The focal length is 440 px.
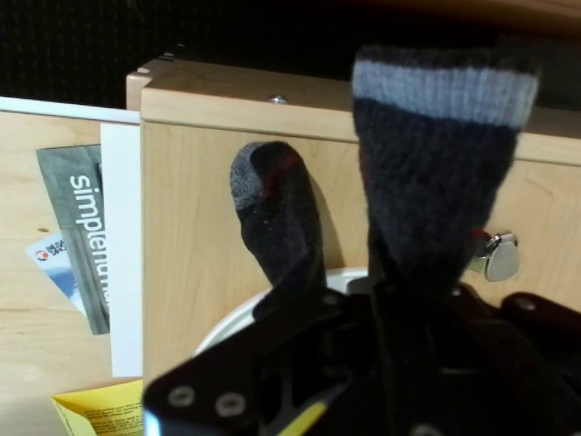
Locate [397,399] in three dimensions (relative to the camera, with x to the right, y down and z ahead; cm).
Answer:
(1.9, 3.1, 7.6)

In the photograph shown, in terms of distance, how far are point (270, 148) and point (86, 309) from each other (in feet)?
0.67

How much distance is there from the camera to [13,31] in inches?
35.24

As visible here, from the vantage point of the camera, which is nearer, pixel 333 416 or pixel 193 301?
pixel 333 416

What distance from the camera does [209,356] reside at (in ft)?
0.32

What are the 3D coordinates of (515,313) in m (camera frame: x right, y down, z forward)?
(0.060, 0.025, 0.114)

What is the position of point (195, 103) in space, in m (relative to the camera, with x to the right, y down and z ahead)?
(-0.056, -0.068, 0.268)

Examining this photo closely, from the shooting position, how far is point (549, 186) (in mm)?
323

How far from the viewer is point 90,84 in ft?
3.11

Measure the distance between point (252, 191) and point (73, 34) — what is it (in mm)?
824

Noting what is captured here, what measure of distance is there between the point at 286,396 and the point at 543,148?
29.0 cm

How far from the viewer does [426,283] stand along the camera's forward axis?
121 mm

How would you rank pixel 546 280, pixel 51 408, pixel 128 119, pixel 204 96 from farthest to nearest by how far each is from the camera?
pixel 51 408 > pixel 546 280 > pixel 128 119 > pixel 204 96

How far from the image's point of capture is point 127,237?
0.34m

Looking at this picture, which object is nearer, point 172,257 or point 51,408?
point 172,257

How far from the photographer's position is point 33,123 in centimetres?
30.0

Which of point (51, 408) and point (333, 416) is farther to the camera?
point (51, 408)

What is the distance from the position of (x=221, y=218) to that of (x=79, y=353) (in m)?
0.19

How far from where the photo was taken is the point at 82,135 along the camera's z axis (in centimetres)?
30.6

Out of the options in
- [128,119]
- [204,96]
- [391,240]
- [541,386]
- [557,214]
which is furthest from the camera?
[557,214]

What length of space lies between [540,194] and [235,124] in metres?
0.23

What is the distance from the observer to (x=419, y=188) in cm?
11.3

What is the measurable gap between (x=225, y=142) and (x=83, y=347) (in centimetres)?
22.2
